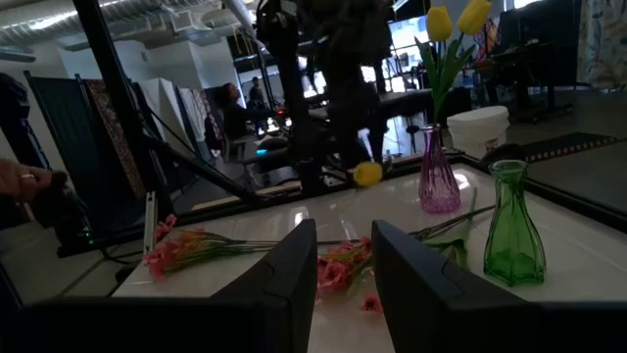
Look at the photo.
Input: If the picture were rotated 90 degrees clockwise, would the bloom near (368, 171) appear below or above the green vase?
Output: above
Input: A list of the two items meant to run from right to left was accidentally written left to right. Which item heads that mistaken list, the bloom or the green vase?
Output: the bloom
